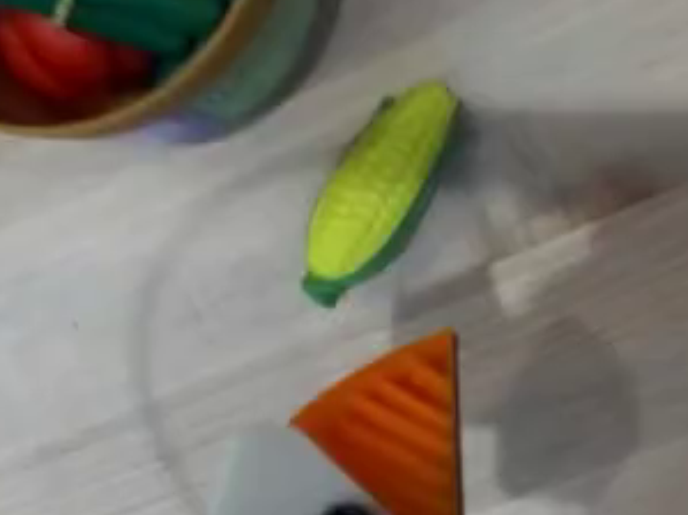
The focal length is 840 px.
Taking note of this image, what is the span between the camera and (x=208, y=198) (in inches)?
13.82

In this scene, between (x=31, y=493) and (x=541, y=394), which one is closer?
(x=541, y=394)

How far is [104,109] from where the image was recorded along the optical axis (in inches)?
12.75

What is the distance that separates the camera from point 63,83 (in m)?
0.313

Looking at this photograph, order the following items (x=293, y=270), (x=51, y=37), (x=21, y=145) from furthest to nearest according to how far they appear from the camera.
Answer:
1. (x=21, y=145)
2. (x=293, y=270)
3. (x=51, y=37)

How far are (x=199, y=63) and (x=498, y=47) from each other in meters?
0.128

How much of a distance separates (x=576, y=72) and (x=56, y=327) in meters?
0.235

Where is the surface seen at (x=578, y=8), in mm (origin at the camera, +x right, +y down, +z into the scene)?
(89, -94, 316)

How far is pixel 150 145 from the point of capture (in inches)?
14.04

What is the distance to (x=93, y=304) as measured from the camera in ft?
1.191

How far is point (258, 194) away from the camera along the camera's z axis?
1.135 ft

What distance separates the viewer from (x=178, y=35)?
0.980 ft

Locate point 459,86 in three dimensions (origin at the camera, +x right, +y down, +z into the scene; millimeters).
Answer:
(45, -66, 327)

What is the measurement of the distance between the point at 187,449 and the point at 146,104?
16.2cm

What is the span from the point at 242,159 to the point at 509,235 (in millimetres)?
111

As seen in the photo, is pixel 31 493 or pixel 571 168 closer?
pixel 571 168

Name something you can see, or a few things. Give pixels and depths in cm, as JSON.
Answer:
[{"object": "vegetable", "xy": [378, 185], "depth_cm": 30.4}, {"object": "bucket", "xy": [270, 31], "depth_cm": 27.4}]

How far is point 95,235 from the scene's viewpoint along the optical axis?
362mm
